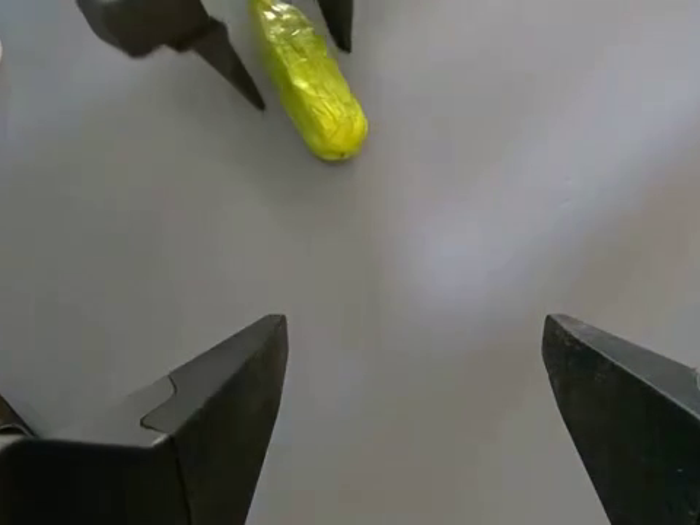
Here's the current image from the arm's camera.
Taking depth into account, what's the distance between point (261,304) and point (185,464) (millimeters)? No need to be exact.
Approx. 261 mm.

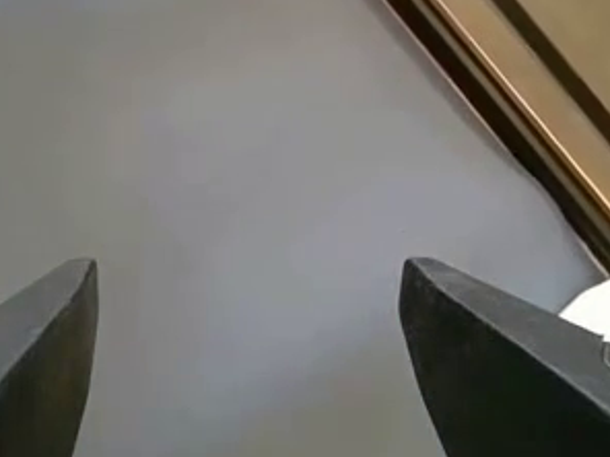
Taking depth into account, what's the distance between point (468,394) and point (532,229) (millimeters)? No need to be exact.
Approx. 415 mm.

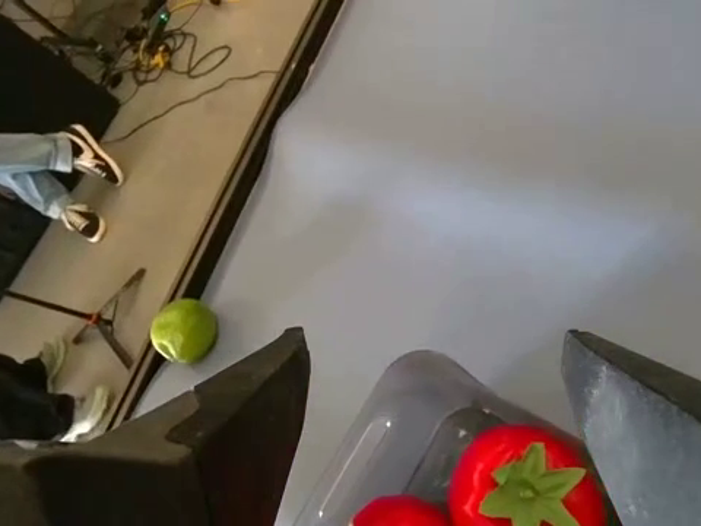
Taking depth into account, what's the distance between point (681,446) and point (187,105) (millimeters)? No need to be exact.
Approx. 2403 mm.

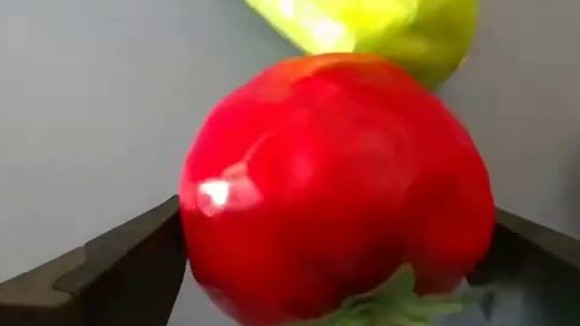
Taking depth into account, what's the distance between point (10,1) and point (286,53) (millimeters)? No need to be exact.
Approx. 142 mm.

